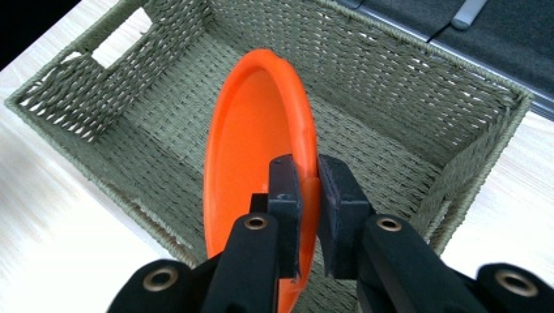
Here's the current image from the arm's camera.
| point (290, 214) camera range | 0.075 meters |
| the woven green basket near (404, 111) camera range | 0.324 meters |
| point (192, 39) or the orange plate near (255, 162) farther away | point (192, 39) |
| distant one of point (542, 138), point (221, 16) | point (221, 16) |
